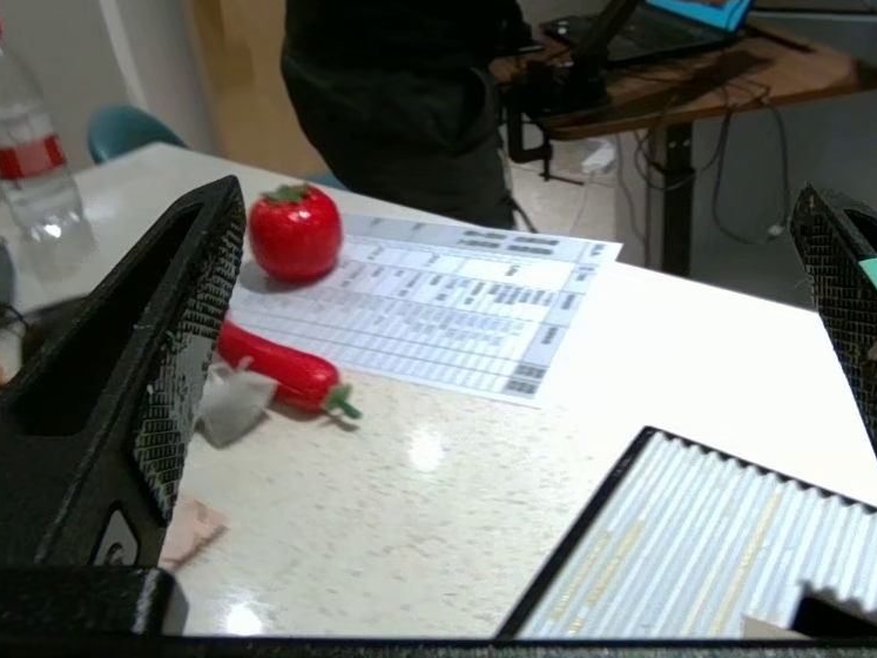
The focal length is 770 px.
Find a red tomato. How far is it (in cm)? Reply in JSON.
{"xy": [292, 219], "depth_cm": 58.8}
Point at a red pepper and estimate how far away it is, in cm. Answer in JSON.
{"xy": [312, 389], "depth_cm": 45.9}
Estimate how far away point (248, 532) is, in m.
0.391
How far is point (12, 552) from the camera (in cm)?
6.5
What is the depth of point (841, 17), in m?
1.439
